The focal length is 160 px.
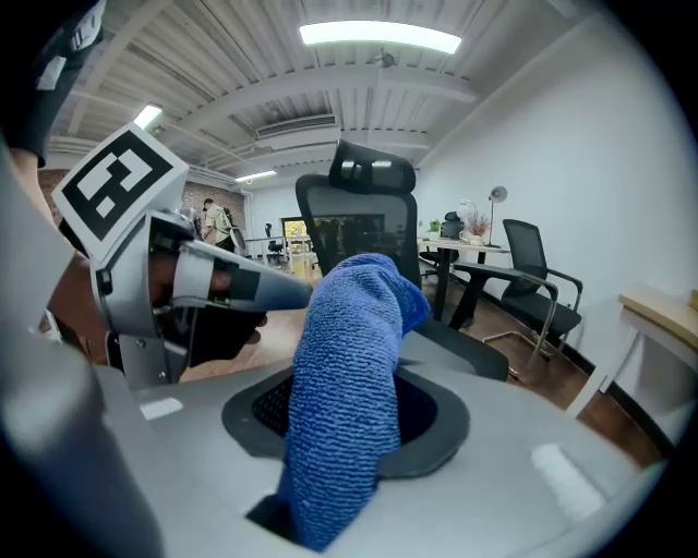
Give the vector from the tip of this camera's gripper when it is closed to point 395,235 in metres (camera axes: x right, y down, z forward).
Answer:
(0.201, -0.204, 0.501)

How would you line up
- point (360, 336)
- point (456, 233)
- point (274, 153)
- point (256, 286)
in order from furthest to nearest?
point (274, 153), point (456, 233), point (256, 286), point (360, 336)

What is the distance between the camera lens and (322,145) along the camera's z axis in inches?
114.09

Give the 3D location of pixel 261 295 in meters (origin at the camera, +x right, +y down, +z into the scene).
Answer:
(-0.054, 0.013, 0.100)

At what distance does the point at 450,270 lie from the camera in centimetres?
270.9

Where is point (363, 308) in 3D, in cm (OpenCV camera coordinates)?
(0.9, 1.5, 7.4)

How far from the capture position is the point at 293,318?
1.605m

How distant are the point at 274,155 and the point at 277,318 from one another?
3.729 metres

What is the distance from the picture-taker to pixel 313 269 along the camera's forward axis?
363.6 cm

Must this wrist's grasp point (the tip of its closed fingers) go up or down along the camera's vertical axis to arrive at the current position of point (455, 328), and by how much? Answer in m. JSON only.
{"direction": "down", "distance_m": 0.170}

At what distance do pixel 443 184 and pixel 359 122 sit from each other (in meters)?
2.060

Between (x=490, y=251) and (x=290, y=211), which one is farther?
(x=290, y=211)

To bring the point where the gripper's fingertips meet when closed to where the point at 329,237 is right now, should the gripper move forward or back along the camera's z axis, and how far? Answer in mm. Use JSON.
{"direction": "forward", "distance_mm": 378}

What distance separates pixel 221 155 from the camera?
2671 mm

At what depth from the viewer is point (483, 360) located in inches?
15.83

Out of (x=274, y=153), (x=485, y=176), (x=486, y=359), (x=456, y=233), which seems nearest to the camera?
(x=486, y=359)

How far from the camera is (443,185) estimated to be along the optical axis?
8.978 feet

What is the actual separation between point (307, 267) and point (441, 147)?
3.910m

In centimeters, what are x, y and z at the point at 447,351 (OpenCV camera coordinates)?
(34.5, 25.7, 47.2)

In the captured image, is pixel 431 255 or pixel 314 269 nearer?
pixel 431 255

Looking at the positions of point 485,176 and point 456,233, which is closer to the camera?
point 485,176

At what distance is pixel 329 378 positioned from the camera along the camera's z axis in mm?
60

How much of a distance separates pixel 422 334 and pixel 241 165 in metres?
5.228

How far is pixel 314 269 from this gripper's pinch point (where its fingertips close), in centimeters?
359.3

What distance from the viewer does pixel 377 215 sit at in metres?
0.569

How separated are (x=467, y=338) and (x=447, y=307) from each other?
1354 mm
